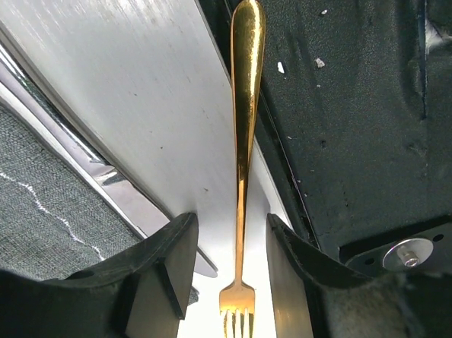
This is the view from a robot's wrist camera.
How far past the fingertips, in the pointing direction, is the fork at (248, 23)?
Approx. 0.8 in.
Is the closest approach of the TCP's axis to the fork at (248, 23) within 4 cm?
No.
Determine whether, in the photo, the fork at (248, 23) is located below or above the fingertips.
Above.
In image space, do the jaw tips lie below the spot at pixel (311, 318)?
No.
